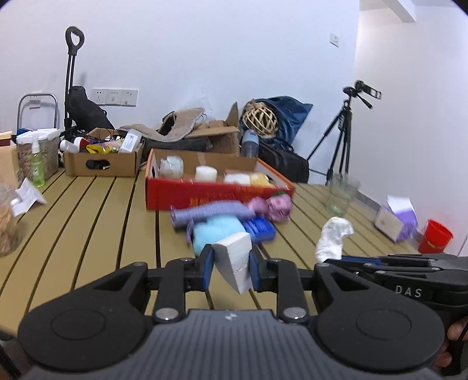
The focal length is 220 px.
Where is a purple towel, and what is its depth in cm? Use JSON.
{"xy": [181, 218], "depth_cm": 33.7}
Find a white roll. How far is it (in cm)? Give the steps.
Pixel: (204, 173)
Edges: (195, 173), (217, 173)
Size in the image = 217 - 195 = 22 px
True size ≈ 5.9 cm
Distance from the camera = focal length × true size / size in the image = 220 × 5.9 / 22 = 59.0 cm
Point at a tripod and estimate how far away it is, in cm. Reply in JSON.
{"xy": [343, 117], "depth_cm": 107.1}
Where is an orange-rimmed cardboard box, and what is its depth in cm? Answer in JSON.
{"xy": [184, 193], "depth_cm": 41.1}
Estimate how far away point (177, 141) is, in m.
0.661
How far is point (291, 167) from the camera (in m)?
0.960
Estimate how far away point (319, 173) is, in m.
1.444
